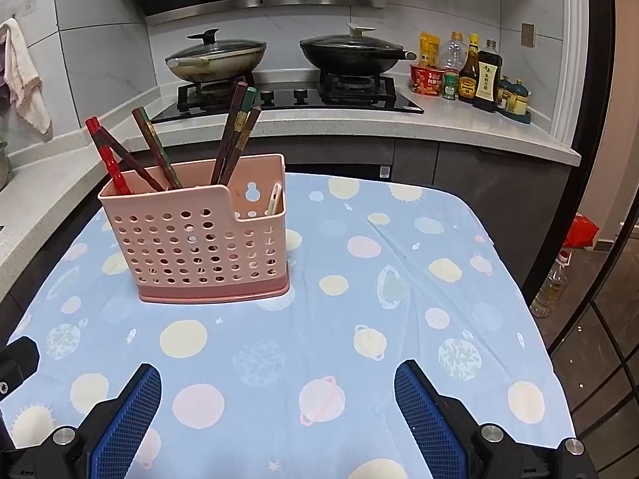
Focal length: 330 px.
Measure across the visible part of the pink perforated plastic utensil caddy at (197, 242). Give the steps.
Real size ≈ 15.7 cm
Opposite edges: (189, 162), (203, 302)
Size in the image = sqrt((203 - 189)^2 + (302 - 162)^2) = 141 px
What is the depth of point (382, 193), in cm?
51.3
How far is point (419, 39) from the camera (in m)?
0.93
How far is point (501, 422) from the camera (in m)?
0.24
